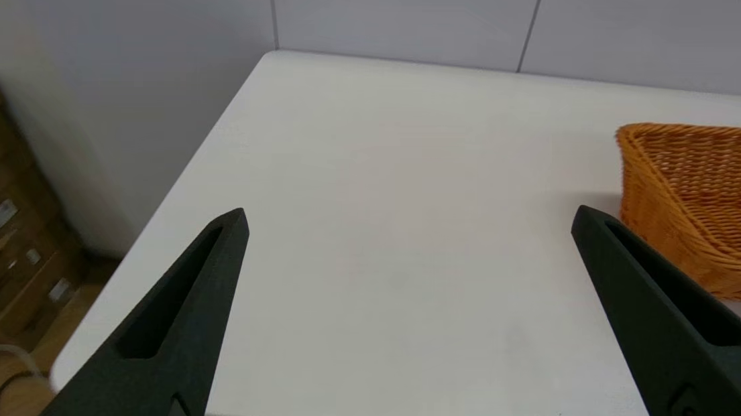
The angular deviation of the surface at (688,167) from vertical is 14 degrees.
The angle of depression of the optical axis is 42 degrees.
